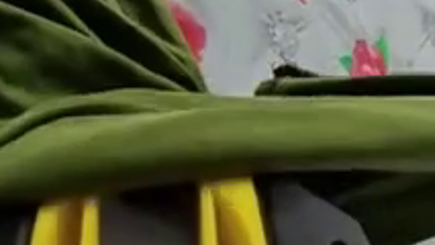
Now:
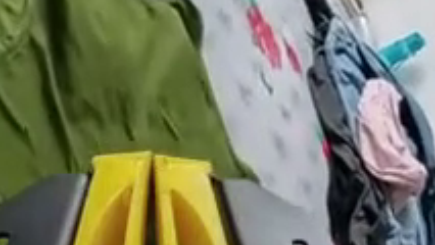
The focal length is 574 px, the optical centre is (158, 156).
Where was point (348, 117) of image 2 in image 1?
out of view
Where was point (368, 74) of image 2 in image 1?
out of view
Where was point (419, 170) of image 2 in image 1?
out of view
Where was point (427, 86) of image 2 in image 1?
out of view
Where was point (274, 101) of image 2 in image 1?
out of view
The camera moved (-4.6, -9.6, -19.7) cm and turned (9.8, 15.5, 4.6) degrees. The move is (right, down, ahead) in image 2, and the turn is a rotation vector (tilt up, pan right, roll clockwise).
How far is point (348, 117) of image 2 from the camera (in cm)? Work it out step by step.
Match in image 1: out of view, so can't triangulate
Depth: about 128.9 cm
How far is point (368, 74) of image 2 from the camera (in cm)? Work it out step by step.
Match in image 1: out of view, so can't triangulate
Depth: about 147.1 cm
